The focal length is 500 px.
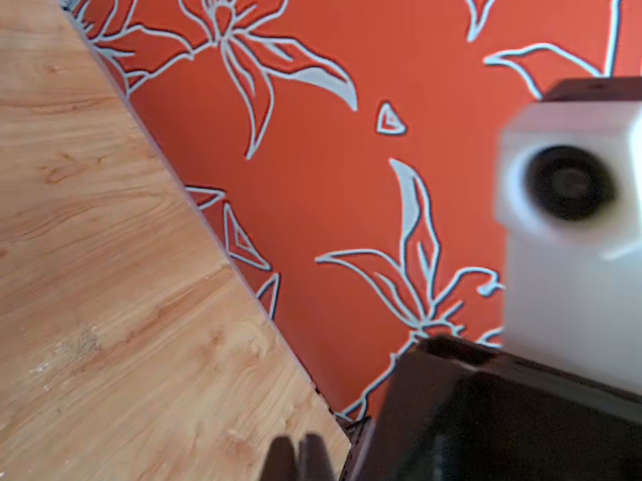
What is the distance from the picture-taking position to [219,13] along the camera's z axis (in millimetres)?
641

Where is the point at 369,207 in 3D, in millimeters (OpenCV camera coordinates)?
(62, -43, 651)

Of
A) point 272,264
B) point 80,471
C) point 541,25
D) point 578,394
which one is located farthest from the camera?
point 272,264

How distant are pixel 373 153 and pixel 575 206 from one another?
51.8 centimetres

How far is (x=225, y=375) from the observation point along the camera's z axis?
53.8cm

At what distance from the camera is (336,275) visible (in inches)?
27.23

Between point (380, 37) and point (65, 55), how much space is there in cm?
39.1

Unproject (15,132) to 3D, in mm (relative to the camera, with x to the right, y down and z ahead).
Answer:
(-301, -100, 465)

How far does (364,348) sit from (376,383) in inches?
1.92

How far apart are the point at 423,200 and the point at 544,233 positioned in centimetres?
50.6

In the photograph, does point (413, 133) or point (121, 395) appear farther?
point (413, 133)

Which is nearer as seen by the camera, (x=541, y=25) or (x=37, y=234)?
(x=37, y=234)

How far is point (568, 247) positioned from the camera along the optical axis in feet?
0.423

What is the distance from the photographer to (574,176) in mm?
122

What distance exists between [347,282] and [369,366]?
0.371 ft

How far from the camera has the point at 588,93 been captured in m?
0.121

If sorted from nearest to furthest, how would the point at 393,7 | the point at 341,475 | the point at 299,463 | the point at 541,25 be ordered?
the point at 299,463, the point at 541,25, the point at 393,7, the point at 341,475

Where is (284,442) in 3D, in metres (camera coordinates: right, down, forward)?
(-0.007, 0.034, 0.097)

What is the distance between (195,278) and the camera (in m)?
0.576

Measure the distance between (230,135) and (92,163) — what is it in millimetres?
208

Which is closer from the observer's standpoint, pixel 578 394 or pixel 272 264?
pixel 578 394

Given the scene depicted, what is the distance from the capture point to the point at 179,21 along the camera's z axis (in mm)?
662

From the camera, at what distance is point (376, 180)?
639mm
